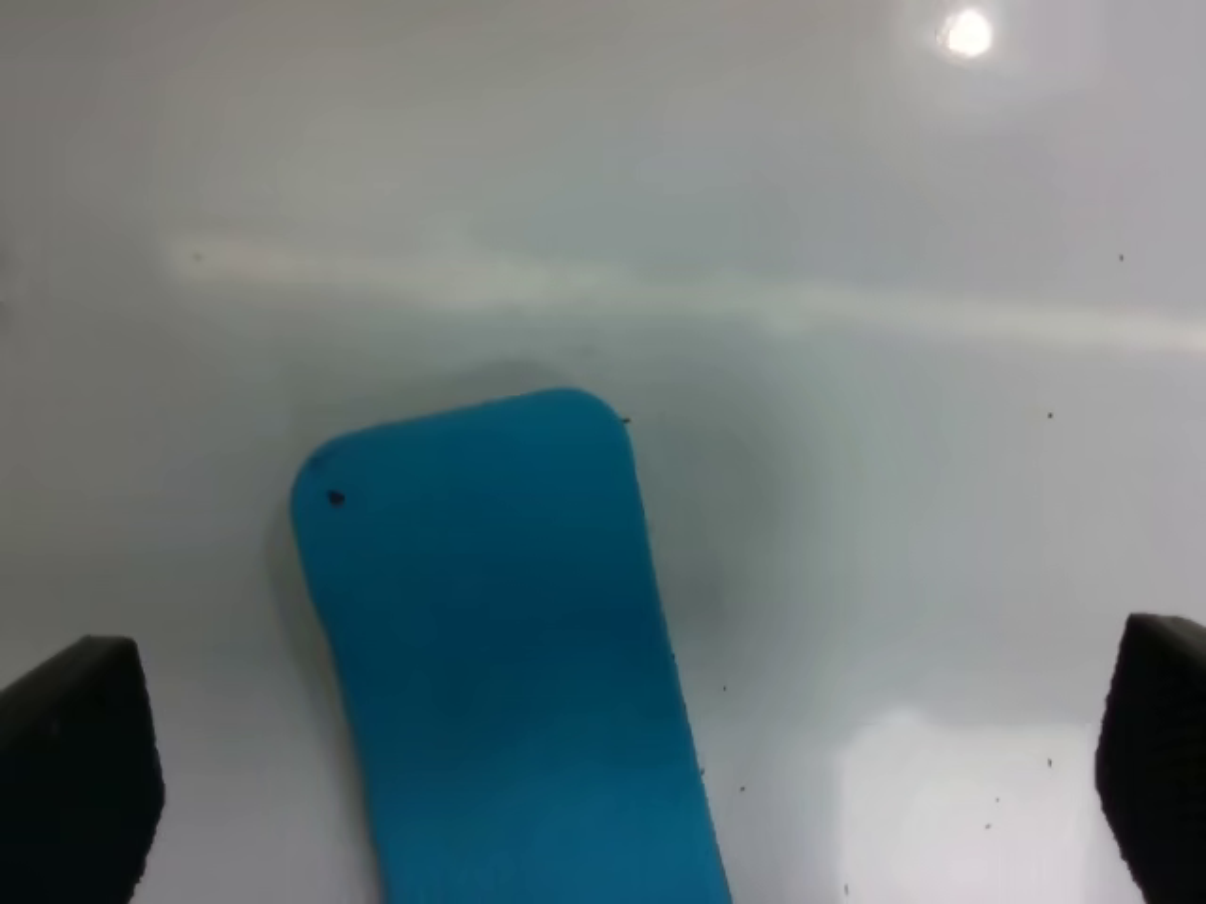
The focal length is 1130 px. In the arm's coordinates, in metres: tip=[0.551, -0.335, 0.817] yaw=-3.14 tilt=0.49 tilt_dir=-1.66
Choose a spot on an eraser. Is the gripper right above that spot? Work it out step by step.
Eraser: at (507, 658)
Spot straight below the gripper: (611, 694)
Offset right in the picture ≈ -0.016 m
Offset up in the picture ≈ 0.006 m
Picture right, in the arm's axes = (cos(yaw), sin(yaw)) = (cos(-3.14), sin(-3.14)) = (-1.000, -0.002)
Picture up, in the arm's axes = (-sin(yaw), cos(yaw)) = (0.002, -1.000)
Move = offset right * picture right + offset up * picture up = -0.016 * (-1.000, -0.002) + 0.006 * (0.002, -1.000) = (0.016, -0.006) m
Target = tip + move = (0.551, -0.335) + (0.016, -0.006) = (0.567, -0.341) m
Distance to move = sqrt(0.016^2 + (-0.006)^2) = 0.017 m
Lined up (within 0.02 m)? 0.017 < 0.02, so yes
